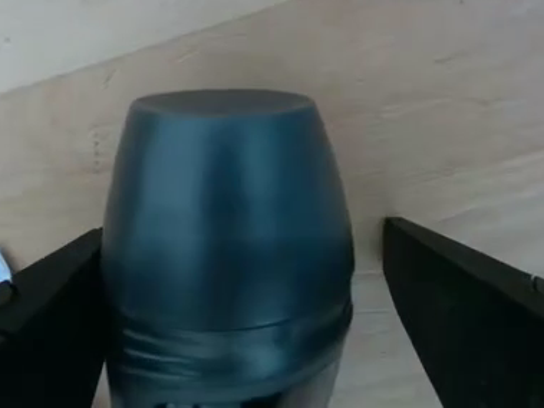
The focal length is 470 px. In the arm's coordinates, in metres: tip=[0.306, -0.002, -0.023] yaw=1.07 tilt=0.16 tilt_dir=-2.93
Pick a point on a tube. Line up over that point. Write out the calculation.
Tube: at (227, 229)
Spot straight below the gripper: (252, 235)
Offset right in the picture ≈ -0.003 m
Offset up in the picture ≈ 0.014 m
Picture right, in the arm's axes = (cos(yaw), sin(yaw)) = (cos(1.07), sin(1.07)) = (0.480, 0.877)
Picture up, in the arm's axes = (-sin(yaw), cos(yaw)) = (-0.877, 0.480)
Move = offset right × picture right + offset up × picture up = -0.003 × (0.480, 0.877) + 0.014 × (-0.877, 0.480) = (-0.014, 0.004) m
New position = tip + move = (0.306, -0.002) + (-0.014, 0.004) = (0.292, 0.002) m
Length of the move = √((-0.014)² + 0.004²) = 0.015 m
Lined up to begin with (within 0.02 m)? 0.015 < 0.02, so yes
